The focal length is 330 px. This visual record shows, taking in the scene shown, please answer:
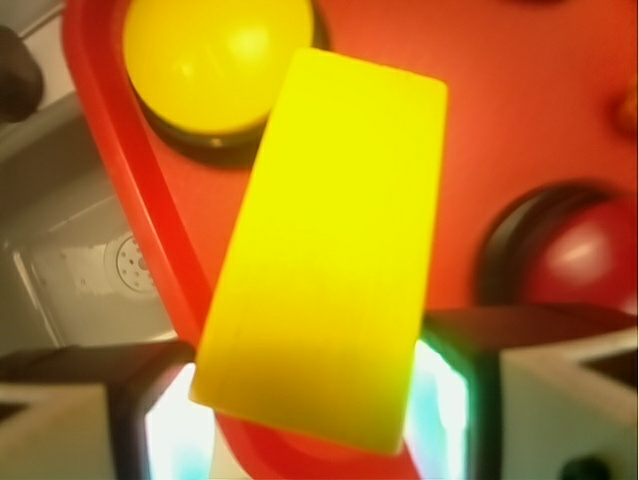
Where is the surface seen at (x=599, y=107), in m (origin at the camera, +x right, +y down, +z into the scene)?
(0.147, -0.068, 0.147)

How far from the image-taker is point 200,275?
0.532 ft

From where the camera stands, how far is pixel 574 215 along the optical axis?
12.0 cm

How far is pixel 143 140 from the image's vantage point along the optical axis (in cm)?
15.7

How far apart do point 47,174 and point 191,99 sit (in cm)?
12.2

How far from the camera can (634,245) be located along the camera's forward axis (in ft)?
0.37

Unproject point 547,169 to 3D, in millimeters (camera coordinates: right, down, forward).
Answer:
(118, -36, 151)

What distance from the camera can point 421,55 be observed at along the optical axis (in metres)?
0.15

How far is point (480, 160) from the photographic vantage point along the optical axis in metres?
0.15

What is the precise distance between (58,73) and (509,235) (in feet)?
0.81

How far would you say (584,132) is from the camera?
149mm

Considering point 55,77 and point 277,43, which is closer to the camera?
point 277,43

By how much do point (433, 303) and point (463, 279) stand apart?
1.9 centimetres

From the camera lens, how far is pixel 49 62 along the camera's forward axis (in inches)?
6.64

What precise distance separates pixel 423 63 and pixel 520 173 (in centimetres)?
7.0

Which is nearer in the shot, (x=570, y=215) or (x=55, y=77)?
(x=570, y=215)

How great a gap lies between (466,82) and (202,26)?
0.12 meters

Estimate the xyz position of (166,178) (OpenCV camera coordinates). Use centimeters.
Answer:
(-6.8, -3.3, 16.1)

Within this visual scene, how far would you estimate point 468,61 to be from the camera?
15.0cm

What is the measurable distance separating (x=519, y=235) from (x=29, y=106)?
0.26m
